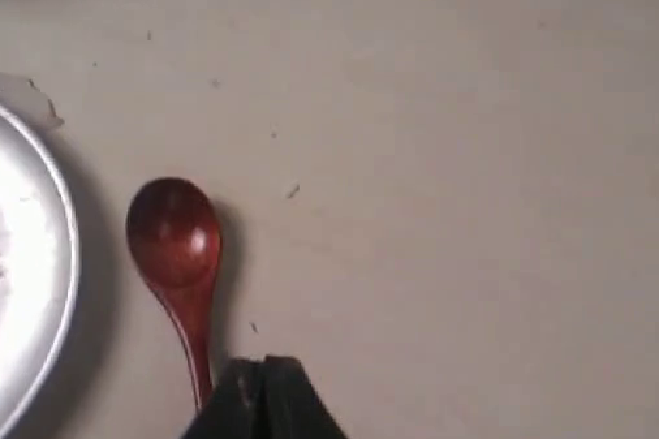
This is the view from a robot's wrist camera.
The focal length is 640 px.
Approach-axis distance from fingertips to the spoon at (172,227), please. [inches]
6.1 in
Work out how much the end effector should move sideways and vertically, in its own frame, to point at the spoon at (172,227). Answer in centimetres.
3.8 cm left; 2.1 cm down
